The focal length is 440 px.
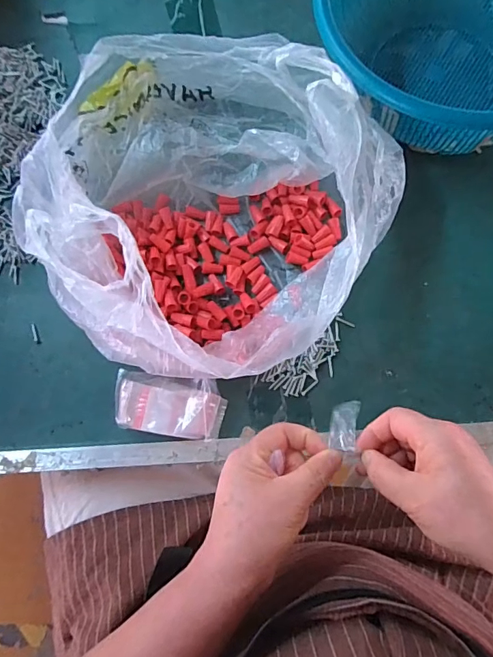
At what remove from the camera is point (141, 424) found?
0.419 m

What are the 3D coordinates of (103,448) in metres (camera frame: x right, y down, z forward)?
(-0.137, 0.115, 0.430)

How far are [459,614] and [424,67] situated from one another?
0.548 m

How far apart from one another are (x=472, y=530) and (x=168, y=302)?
0.305 metres

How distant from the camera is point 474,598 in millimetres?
405

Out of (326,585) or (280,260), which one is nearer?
(326,585)

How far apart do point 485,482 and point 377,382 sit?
0.537 feet

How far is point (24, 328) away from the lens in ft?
1.504

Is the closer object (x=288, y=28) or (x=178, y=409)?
(x=178, y=409)

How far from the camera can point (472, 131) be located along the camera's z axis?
1.365 ft

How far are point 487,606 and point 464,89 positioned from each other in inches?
20.99

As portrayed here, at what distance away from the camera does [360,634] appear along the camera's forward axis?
0.939ft

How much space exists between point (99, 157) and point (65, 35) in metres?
0.229

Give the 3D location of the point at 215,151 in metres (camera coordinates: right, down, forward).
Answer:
(-0.030, -0.175, 0.435)

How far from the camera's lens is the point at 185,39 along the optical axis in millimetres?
449

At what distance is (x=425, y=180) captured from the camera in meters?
0.475

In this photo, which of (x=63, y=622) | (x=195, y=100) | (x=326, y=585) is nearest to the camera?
(x=326, y=585)

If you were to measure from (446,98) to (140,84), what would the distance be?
1.126 ft

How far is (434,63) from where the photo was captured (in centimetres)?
51.0

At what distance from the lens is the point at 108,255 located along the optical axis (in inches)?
15.95

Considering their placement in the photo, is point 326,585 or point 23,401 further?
point 23,401

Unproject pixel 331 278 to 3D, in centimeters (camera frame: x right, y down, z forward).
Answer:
(7.6, -4.5, 39.7)

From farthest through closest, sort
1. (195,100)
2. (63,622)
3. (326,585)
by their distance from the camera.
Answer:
(195,100) > (63,622) > (326,585)
